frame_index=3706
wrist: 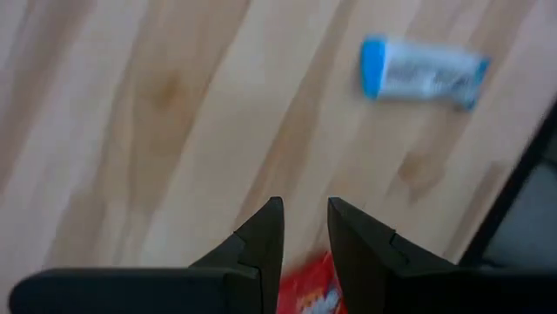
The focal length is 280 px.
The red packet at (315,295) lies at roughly 0.196 m from the camera.
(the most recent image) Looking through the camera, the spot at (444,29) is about 0.178 m away.
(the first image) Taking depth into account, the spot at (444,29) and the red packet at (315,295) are 0.196 m apart.
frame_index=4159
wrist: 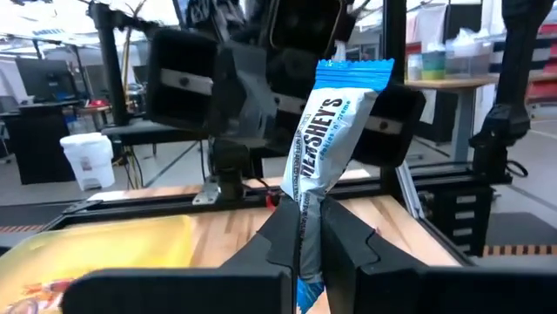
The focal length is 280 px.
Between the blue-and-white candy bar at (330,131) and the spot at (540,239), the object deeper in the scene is the spot at (540,239).
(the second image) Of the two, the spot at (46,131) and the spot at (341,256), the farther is the spot at (46,131).
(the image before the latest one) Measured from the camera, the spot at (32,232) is 0.149 m away.
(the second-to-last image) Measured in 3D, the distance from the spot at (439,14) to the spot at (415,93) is 0.051 m.
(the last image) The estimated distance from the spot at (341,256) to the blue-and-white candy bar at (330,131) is 0.049 m.
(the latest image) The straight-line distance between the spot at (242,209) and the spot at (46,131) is 4.000 m.
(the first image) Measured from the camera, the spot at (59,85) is 0.135 m away.
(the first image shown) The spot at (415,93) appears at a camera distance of 0.177 m.
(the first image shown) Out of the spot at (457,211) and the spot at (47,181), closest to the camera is the spot at (47,181).
